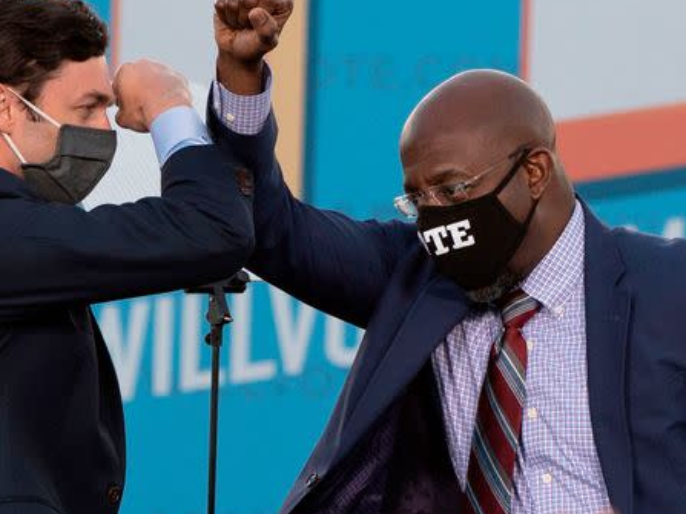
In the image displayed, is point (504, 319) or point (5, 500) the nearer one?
point (5, 500)

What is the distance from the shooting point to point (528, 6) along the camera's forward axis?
963 cm

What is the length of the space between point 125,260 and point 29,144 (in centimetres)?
48

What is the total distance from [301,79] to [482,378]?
3.83 m

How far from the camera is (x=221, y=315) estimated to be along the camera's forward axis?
7.85 metres

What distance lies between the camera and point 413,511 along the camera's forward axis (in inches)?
247

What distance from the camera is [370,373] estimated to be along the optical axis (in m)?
6.31

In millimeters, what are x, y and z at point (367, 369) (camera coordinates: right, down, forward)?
(45, 206, 6334)

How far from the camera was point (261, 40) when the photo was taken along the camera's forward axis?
19.7ft

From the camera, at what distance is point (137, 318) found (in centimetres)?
1020

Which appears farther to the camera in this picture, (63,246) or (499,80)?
(499,80)

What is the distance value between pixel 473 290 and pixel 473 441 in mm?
280

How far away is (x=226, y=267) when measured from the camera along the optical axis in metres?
5.59

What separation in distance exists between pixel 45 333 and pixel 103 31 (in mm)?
660

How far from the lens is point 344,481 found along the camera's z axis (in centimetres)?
624

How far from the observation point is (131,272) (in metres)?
5.46

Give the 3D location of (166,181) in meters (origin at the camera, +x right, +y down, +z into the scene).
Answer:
(-0.29, -0.12, 5.69)

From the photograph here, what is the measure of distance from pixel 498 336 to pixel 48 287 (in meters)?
1.15

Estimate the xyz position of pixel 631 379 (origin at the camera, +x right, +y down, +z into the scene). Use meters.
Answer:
(0.50, 0.21, 6.00)

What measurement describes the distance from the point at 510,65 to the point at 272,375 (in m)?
1.12
